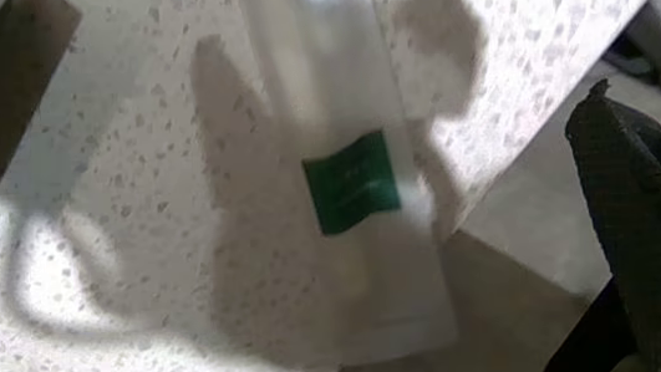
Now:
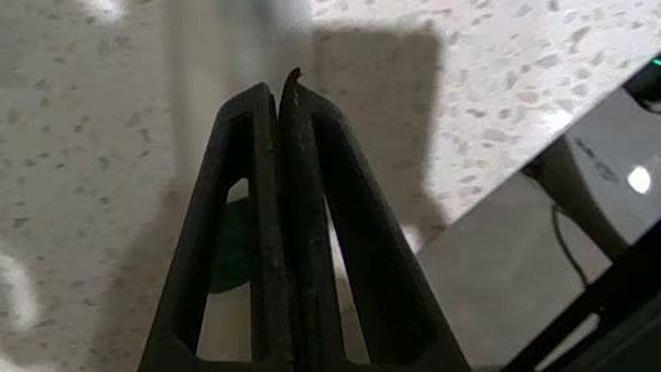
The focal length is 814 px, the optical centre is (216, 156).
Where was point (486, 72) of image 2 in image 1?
out of view
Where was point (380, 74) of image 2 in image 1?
[440, 19]
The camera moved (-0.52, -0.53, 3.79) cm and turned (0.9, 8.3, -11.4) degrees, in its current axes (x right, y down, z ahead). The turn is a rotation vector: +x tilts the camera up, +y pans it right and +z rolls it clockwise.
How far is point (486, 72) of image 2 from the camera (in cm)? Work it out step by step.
In image 1: out of view, so can't triangulate
Depth: about 20.7 cm
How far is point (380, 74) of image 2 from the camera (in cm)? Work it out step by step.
In image 1: (440, 19)
Lens distortion: small
Corrected for the turn = (440, 19) rotated by (-0.9, -8.3, 11.4) degrees = (338, 70)
Shift in x = 338 - 380 = -42 px
Pixels from centre = 338 - 216 = 122 px
Depth = (focal length * move right - pixels from centre * move ahead) / shift = (814 * (-0.52) - 122 * 3.79) / (-42) = (-423.28 - 462.38) / (-42) = -885.66 / (-42) = 21.1 cm
